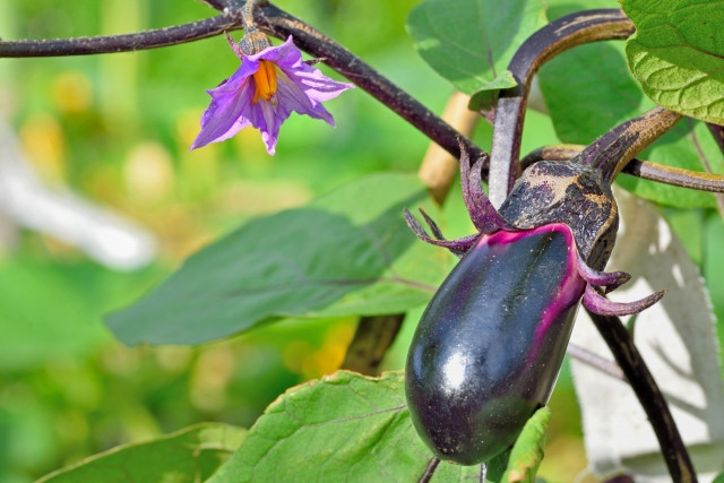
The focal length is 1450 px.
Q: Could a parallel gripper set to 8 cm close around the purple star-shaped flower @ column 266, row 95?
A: yes
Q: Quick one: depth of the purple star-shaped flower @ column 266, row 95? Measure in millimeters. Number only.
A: 488
